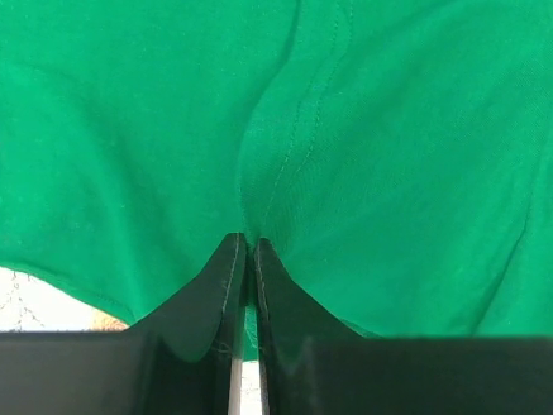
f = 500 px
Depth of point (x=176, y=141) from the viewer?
around 0.232 m

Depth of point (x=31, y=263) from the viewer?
around 0.257 m

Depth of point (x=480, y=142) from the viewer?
around 0.210 m

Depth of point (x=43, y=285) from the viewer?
around 0.272 m

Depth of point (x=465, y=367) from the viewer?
around 0.033 m

